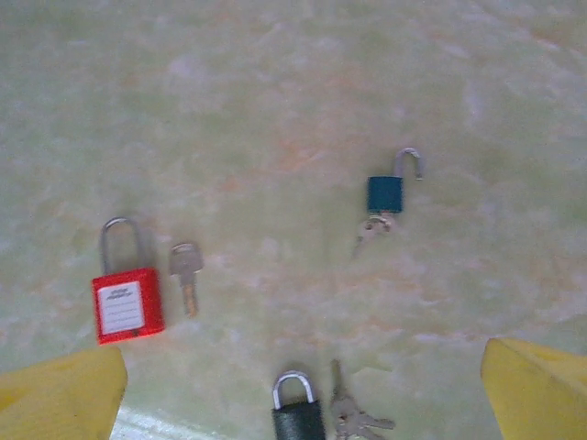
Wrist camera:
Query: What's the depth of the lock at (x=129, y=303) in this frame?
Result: Somewhere near 23.7 centimetres.
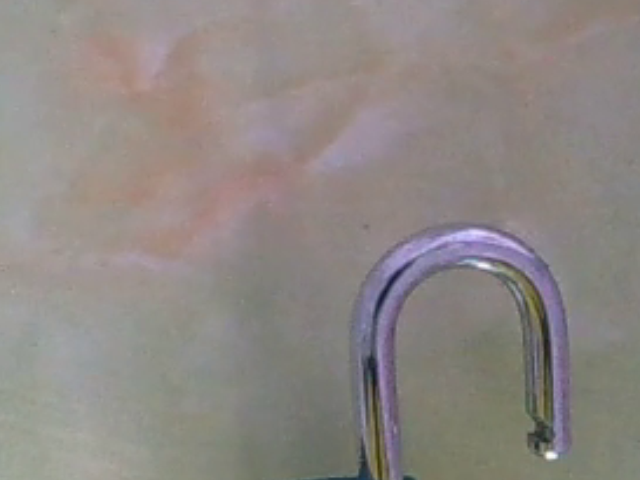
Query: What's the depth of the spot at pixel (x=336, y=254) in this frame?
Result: Somewhere near 10.5 centimetres.
